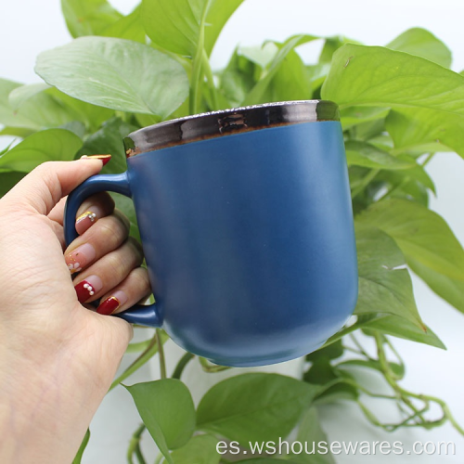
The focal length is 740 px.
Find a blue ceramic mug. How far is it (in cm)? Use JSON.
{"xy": [240, 228], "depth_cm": 29.0}
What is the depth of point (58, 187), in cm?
34.0
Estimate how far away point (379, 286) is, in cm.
36.2
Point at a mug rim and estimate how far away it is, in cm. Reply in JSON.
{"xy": [227, 122], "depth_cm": 28.6}
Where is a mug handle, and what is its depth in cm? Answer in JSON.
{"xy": [70, 234], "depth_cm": 33.1}
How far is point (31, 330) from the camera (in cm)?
31.6
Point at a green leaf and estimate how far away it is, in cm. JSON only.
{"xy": [119, 80], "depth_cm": 35.1}
